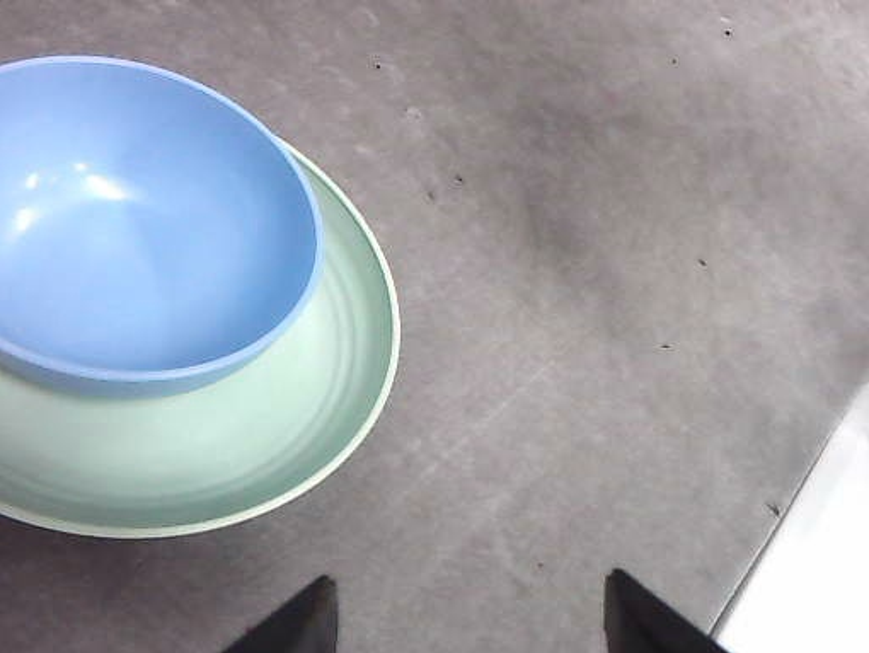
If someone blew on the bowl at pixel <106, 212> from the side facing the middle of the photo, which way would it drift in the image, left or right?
left
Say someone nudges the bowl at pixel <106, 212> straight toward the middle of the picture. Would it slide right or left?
right
